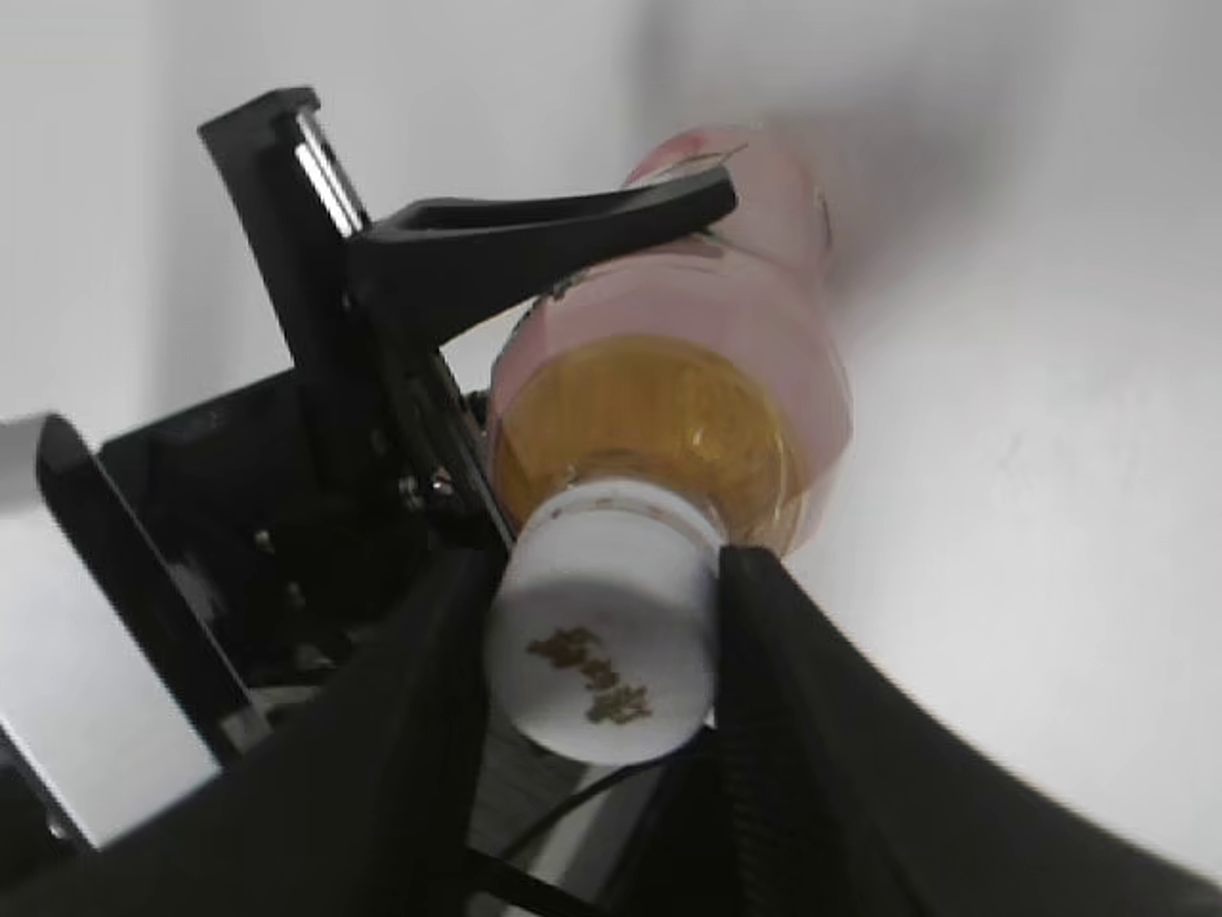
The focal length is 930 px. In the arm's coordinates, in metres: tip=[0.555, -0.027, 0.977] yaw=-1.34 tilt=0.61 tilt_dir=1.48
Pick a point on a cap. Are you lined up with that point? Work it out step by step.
Cap: at (600, 646)
Where the gripper would land if it went straight down: (606, 620)
Offset right in the image ~ 0.002 m
Offset up in the image ~ -0.001 m
Image right, in the arm's axes = (cos(yaw), sin(yaw)) = (cos(-1.34), sin(-1.34)) = (0.229, -0.973)
Image up, in the arm's axes = (-sin(yaw), cos(yaw)) = (0.973, 0.229)
Move = offset right * image right + offset up * image up = 0.002 * (0.229, -0.973) + (-0.001) * (0.973, 0.229) = (-0.001, -0.002) m
New position = tip + move = (0.555, -0.027) + (-0.001, -0.002) = (0.554, -0.029) m
Distance to move = sqrt((-0.001)**2 + (-0.002)**2) = 0.002 m
Lined up (within 0.02 m)? 0.002 < 0.02, so yes
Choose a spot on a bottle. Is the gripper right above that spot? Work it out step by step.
Bottle: at (667, 428)
Where the gripper would land if it went straight down: (606, 620)
Offset right in the image ~ -0.009 m (as if seen from straight overhead; perspective puts the point's pixel right of the landing spot)
Offset up in the image ~ 0.018 m
Image right, in the arm's axes = (cos(yaw), sin(yaw)) = (cos(-1.34), sin(-1.34)) = (0.229, -0.973)
Image up, in the arm's axes = (-sin(yaw), cos(yaw)) = (0.973, 0.229)
Move = offset right * image right + offset up * image up = -0.009 * (0.229, -0.973) + 0.018 * (0.973, 0.229) = (0.015, 0.013) m
New position = tip + move = (0.555, -0.027) + (0.015, 0.013) = (0.570, -0.014) m
Distance to move = sqrt(0.015**2 + 0.013**2) = 0.01985 m
Lined up (within 0.02 m)? 0.01985 < 0.02, so yes
